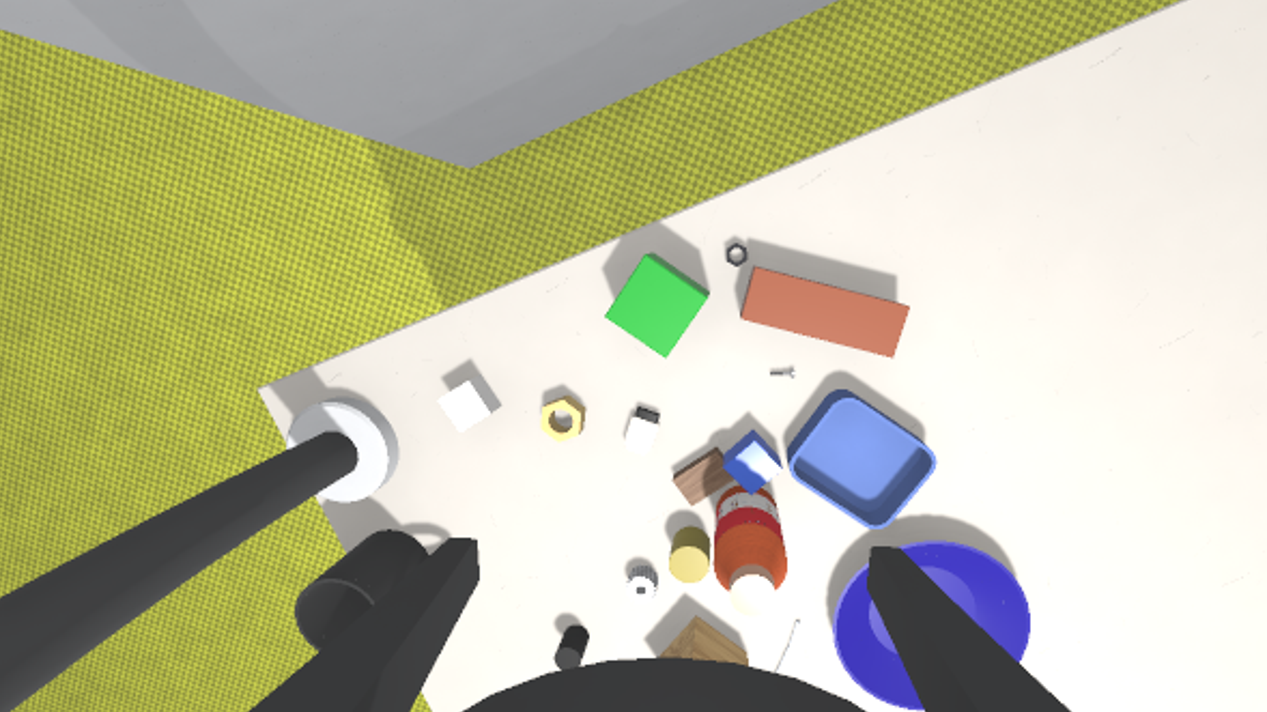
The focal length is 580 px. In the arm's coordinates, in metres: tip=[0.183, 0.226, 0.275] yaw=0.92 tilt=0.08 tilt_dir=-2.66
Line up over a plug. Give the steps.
Plug: pixel (642, 431)
Going straight down, the gripper lands at: (712, 333)
Error right in the image ≈ -0.055 m
Error up in the image ≈ -0.082 m
Image right, in the arm's axes = (cos(yaw), sin(yaw)) = (cos(0.92), sin(0.92)) = (0.606, 0.796)
Image up, in the arm's axes = (-sin(yaw), cos(yaw)) = (-0.796, 0.606)
Move = error right × image right + error up × image up = -0.055 × (0.606, 0.796) + (-0.082) × (-0.796, 0.606) = (0.032, -0.093) m
Goal = tip + move = (0.183, 0.226) + (0.032, -0.093) = (0.215, 0.133) m
Distance to move = √(0.032² + (-0.093)²) = 0.098 m
Lined up before the move (within 0.02 m)? 0.098 ≥ 0.02, so no
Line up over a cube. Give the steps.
Cube: pixel (657, 304)
Going straight down, the gripper lands at: (712, 333)
Error right in the image ≈ -0.039 m
Error up in the image ≈ 0.028 m
Image right, in the arm's axes = (cos(yaw), sin(yaw)) = (cos(0.92), sin(0.92)) = (0.606, 0.796)
Image up, in the arm's axes = (-sin(yaw), cos(yaw)) = (-0.796, 0.606)
Move = error right × image right + error up × image up = -0.039 × (0.606, 0.796) + 0.028 × (-0.796, 0.606) = (-0.046, -0.014) m
Goal = tip + move = (0.183, 0.226) + (-0.046, -0.014) = (0.137, 0.212) m
Distance to move = √((-0.046)² + (-0.014)²) = 0.048 m
Lined up before the move (within 0.02 m)? 0.048 ≥ 0.02, so no
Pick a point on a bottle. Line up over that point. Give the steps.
Bottle: pixel (749, 549)
Going straight down, the gripper lands at: (712, 333)
Error right in the image ≈ 0.032 m
Error up in the image ≈ -0.136 m
Image right, in the arm's axes = (cos(yaw), sin(yaw)) = (cos(0.92), sin(0.92)) = (0.606, 0.796)
Image up, in the arm's axes = (-sin(yaw), cos(yaw)) = (-0.796, 0.606)
Move = error right × image right + error up × image up = 0.032 × (0.606, 0.796) + (-0.136) × (-0.796, 0.606) = (0.128, -0.057) m
Goal = tip + move = (0.183, 0.226) + (0.128, -0.057) = (0.311, 0.169) m
Distance to move = √(0.128² + (-0.057)²) = 0.140 m
Lined up before the move (within 0.02 m)? 0.140 ≥ 0.02, so no
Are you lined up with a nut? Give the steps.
Nut: pixel (551, 422)
Going straight down, the gripper lands at: (712, 333)
Error right in the image ≈ -0.131 m
Error up in the image ≈ -0.077 m
Image right, in the arm's axes = (cos(yaw), sin(yaw)) = (cos(0.92), sin(0.92)) = (0.606, 0.796)
Image up, in the arm's axes = (-sin(yaw), cos(yaw)) = (-0.796, 0.606)
Move = error right × image right + error up × image up = -0.131 × (0.606, 0.796) + (-0.077) × (-0.796, 0.606) = (-0.018, -0.151) m
Goal = tip + move = (0.183, 0.226) + (-0.018, -0.151) = (0.165, 0.075) m
Distance to move = √((-0.018)² + (-0.151)²) = 0.152 m
Lined up (within 0.02 m)? 0.152 ≥ 0.02, so no
